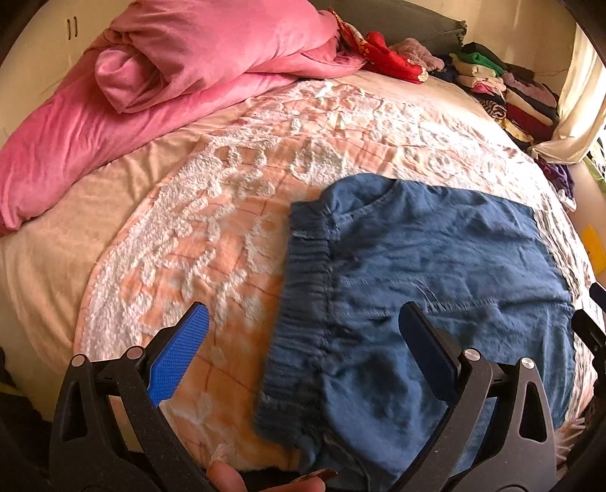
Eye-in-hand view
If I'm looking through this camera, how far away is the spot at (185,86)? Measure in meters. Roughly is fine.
0.23 m

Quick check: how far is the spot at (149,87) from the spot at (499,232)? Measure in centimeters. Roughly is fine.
51 cm

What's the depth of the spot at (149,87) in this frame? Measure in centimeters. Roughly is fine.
22 cm

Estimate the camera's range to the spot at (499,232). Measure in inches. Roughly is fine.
9 in

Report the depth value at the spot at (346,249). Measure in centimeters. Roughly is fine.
18 cm

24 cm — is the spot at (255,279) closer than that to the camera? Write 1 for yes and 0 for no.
1

